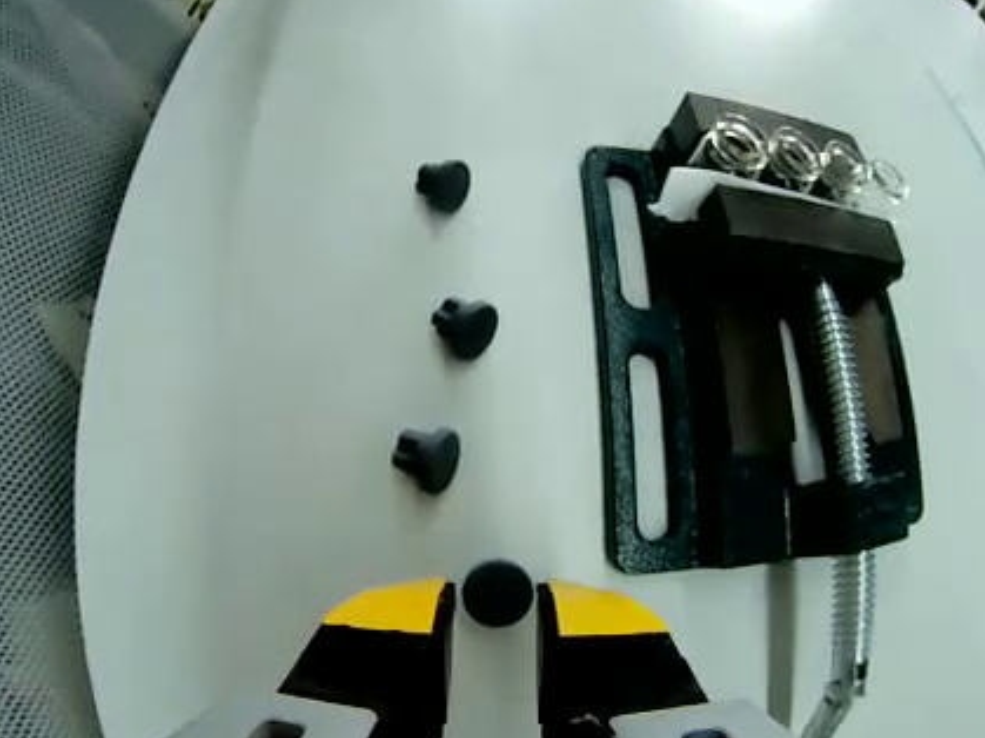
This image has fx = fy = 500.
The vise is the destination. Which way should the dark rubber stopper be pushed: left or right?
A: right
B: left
A
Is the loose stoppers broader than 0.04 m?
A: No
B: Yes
A
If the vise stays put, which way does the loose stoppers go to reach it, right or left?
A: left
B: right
B
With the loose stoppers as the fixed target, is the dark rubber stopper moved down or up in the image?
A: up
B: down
A
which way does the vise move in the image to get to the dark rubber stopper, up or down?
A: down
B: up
A
